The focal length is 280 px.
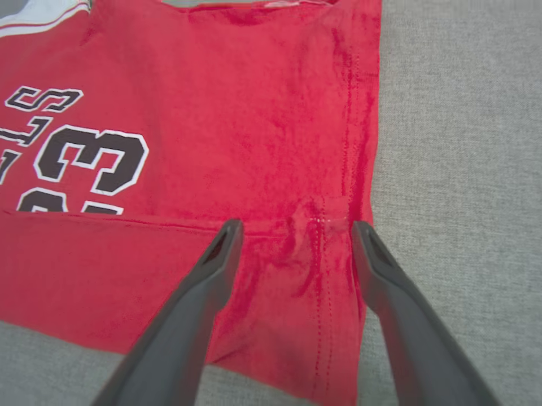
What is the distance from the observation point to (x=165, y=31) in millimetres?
208

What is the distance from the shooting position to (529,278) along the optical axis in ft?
0.391

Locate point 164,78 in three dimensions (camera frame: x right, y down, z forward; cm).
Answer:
(-7.3, -8.6, 19.2)

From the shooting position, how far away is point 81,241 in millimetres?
166

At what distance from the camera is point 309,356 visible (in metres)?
0.116

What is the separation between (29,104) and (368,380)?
0.303 m

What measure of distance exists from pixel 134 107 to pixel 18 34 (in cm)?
19.1

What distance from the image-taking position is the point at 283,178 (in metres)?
0.156

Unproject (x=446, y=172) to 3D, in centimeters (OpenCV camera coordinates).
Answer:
(9.5, -1.7, 14.4)

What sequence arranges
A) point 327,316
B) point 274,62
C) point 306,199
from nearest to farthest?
point 327,316 → point 306,199 → point 274,62

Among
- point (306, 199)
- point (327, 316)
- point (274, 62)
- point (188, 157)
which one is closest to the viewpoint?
point (327, 316)

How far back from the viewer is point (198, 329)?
0.069 meters

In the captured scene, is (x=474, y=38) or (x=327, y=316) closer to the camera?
(x=327, y=316)

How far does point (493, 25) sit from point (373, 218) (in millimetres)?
172

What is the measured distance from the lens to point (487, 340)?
0.376 ft

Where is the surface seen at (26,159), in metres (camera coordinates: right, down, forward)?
(-0.171, -0.030, 0.198)

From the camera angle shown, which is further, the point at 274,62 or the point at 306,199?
the point at 274,62

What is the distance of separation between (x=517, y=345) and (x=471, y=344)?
0.020m

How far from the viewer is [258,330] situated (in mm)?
120

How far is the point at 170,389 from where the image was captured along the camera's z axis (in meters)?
0.056

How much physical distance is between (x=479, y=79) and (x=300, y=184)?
0.133m
